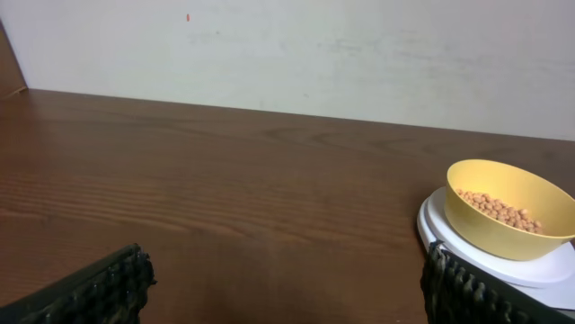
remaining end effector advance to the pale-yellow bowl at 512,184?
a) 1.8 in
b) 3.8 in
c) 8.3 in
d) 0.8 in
c

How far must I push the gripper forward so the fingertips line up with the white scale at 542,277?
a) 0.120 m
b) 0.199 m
a

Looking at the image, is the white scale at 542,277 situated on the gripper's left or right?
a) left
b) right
b

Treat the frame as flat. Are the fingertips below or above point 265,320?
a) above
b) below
a

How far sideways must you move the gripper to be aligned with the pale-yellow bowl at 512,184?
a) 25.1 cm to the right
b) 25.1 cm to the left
a

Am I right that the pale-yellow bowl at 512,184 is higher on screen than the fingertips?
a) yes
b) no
a

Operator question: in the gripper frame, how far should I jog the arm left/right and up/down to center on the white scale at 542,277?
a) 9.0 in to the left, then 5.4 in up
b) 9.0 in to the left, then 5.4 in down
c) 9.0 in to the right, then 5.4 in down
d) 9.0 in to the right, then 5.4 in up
c

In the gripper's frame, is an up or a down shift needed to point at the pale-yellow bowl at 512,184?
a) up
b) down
b

